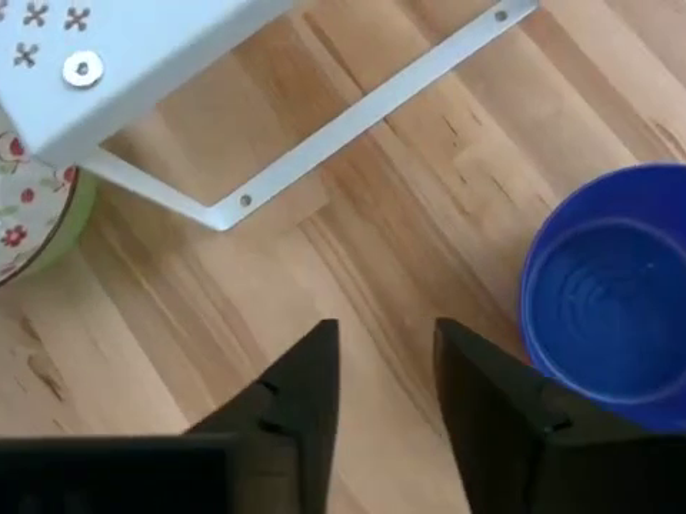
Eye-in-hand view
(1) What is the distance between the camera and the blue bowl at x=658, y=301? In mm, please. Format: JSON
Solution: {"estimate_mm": 226}
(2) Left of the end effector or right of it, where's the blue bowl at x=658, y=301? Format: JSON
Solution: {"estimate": "right"}
